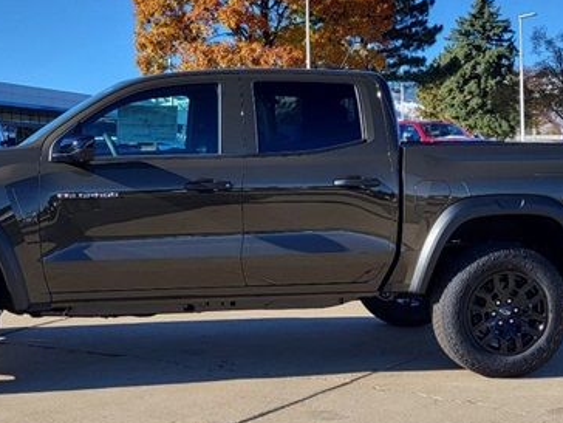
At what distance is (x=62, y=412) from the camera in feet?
15.9

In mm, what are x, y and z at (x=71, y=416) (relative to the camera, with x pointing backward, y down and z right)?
(-4803, 1107, -1136)

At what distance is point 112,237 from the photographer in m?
5.15

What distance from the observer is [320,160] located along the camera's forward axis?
17.7 ft

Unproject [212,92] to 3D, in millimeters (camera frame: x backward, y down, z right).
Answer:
(-5493, -735, -425)

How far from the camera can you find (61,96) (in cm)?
6943

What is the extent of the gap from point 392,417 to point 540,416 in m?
0.81

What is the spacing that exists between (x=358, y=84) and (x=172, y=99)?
46.7 inches

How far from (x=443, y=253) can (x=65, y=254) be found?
236 cm

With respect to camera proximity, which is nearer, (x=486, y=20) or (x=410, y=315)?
(x=410, y=315)

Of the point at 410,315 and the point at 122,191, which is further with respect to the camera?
the point at 410,315

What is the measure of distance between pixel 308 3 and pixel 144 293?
85.4ft

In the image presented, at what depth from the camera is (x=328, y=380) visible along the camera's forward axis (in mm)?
5572

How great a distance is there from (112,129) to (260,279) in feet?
4.16

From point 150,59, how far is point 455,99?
31.6 meters

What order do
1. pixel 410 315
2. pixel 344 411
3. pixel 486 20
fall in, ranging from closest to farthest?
pixel 344 411 → pixel 410 315 → pixel 486 20

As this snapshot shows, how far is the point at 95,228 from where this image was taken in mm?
5132

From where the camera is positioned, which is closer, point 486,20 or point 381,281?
point 381,281

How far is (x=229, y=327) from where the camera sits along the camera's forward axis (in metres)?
7.14

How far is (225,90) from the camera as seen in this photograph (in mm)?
5486

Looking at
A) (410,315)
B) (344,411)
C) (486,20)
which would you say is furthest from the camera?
(486,20)

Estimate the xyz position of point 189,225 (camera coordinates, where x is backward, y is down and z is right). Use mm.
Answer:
(-5220, 81, -540)

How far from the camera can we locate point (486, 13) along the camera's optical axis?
61.3 meters
